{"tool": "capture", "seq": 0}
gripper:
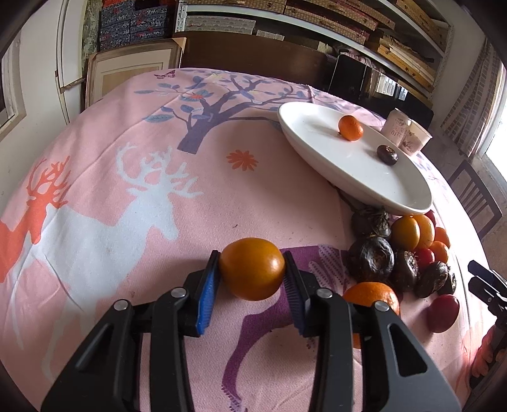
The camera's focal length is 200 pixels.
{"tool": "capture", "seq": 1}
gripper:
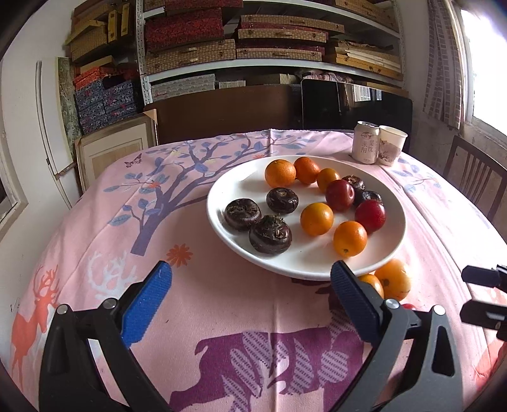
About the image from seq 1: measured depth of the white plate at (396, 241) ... 161 mm.
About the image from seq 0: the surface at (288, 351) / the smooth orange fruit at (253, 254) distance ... 68 mm.
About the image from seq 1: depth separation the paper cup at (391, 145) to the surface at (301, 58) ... 564 mm.
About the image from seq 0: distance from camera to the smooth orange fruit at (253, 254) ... 98 mm.
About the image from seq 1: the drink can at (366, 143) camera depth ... 361 mm.
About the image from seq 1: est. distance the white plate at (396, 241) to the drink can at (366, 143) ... 284 mm.
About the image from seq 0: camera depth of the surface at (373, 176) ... 230 mm.
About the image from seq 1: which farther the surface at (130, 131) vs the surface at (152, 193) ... The surface at (130, 131).
